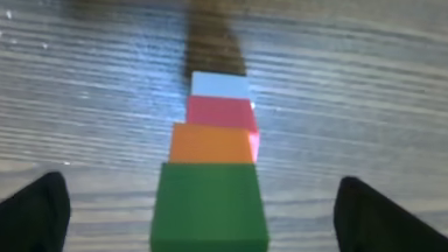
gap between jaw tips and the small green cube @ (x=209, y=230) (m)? 0.016
